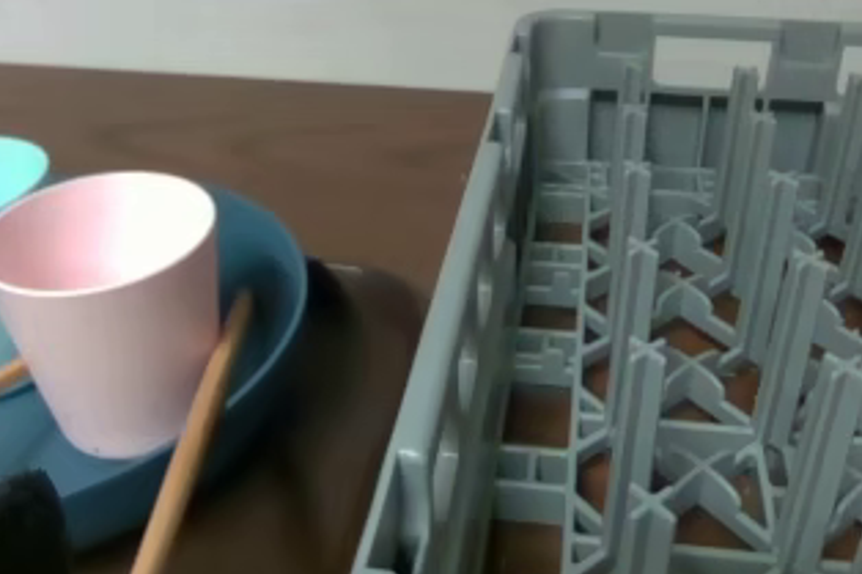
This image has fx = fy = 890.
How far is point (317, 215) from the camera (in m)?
0.480
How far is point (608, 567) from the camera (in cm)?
27.6
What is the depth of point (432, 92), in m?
0.628
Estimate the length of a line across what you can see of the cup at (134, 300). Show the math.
Physical size ≈ 6.7 cm
Endpoints: (25, 358), (215, 259)
Size in pixels = √((215 − 25)² + (358 − 259)²) = 214 px
